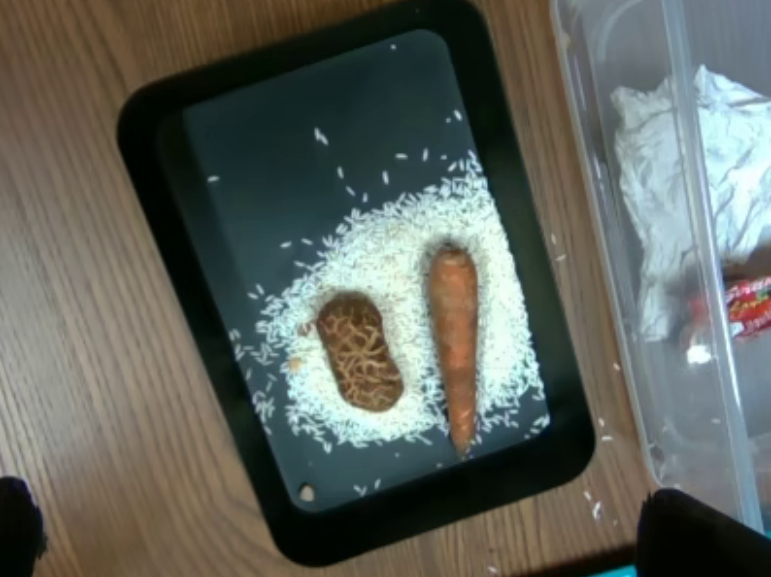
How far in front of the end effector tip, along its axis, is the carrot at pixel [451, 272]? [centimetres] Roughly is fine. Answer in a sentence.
The fingertips would draw level with the carrot at pixel [451, 272] after a forward move of 23 centimetres.
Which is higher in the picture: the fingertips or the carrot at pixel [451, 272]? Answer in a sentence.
In the picture, the carrot at pixel [451, 272] appears higher than the fingertips.
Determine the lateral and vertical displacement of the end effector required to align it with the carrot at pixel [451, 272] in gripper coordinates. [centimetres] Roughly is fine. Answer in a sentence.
To center the carrot at pixel [451, 272] on the tool axis, the gripper moves 6 centimetres to the right and 7 centimetres down.
